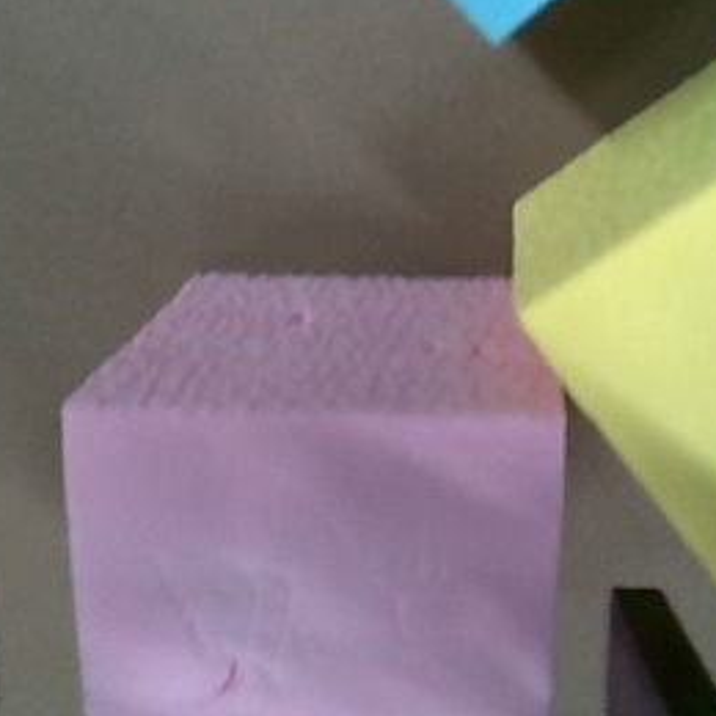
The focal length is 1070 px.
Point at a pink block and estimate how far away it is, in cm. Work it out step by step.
Location: (318, 576)
Edges: (69, 556), (553, 579)
Apparent size = √((553 − 69)² + (579 − 556)²) = 485 px
Real size ≈ 5.9 cm
Distance = focal length × real size / apparent size = 1070 × 5.9 / 485 = 13.0 cm
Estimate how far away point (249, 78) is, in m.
0.174
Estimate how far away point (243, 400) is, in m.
0.128
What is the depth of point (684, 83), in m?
0.162
